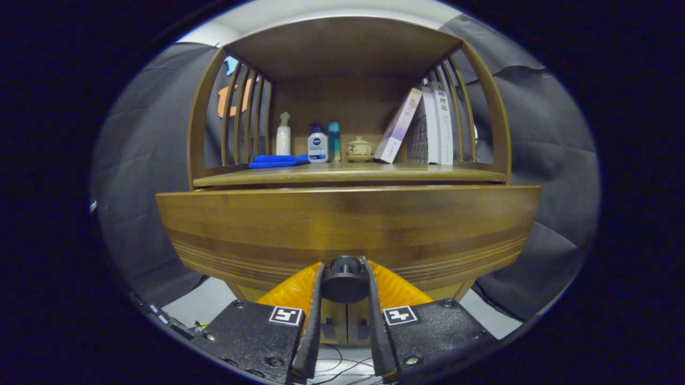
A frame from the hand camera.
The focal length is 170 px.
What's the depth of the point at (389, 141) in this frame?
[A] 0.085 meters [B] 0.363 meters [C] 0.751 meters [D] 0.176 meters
[B]
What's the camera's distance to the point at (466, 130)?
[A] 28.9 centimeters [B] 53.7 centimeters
[A]
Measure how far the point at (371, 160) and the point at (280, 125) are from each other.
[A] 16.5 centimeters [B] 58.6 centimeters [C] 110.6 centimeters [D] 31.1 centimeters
[D]
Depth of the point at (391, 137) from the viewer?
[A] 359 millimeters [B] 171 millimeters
[A]
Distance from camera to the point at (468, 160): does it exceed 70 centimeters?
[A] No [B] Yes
[A]
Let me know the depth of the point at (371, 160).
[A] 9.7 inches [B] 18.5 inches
[B]
